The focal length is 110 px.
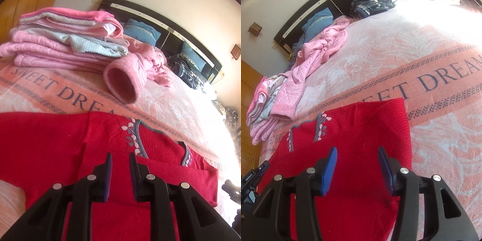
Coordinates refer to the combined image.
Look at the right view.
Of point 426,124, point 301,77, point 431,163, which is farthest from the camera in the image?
point 301,77

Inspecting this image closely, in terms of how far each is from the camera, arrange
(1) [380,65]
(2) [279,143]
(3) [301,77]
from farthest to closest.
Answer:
(3) [301,77] > (2) [279,143] > (1) [380,65]

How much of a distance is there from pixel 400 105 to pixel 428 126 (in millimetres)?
53

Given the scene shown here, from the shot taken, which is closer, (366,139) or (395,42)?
(366,139)

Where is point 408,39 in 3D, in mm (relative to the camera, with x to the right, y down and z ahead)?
(141, -241, 253)

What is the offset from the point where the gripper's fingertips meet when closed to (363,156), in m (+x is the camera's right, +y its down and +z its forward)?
(0.006, 0.016, 0.034)

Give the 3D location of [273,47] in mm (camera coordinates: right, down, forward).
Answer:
(-1368, -1160, 1084)

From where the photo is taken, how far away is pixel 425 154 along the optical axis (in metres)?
0.13

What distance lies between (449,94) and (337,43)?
539 millimetres

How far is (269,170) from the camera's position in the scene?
0.34 meters

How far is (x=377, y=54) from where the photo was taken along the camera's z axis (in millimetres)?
289

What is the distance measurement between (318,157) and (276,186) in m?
0.17

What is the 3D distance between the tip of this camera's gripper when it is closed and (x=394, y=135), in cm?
5.4

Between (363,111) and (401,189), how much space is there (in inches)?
6.31

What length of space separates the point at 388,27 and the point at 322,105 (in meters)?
0.41

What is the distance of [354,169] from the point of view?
163 mm

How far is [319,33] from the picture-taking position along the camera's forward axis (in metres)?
0.83

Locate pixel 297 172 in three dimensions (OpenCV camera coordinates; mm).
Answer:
(-165, 133, 235)

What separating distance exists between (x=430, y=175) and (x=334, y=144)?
16.9 cm

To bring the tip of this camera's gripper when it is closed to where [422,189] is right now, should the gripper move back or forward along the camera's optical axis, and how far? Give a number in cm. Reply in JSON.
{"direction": "back", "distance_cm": 6.4}

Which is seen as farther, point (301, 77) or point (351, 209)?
point (301, 77)

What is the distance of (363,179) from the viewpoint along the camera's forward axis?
151mm

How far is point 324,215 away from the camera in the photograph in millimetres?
151

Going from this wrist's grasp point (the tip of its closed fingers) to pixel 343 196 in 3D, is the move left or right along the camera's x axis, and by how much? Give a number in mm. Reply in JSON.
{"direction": "left", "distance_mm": 26}

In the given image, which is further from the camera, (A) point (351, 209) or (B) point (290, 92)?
(B) point (290, 92)

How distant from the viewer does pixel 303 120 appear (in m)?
0.33

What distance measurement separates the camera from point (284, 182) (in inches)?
2.40
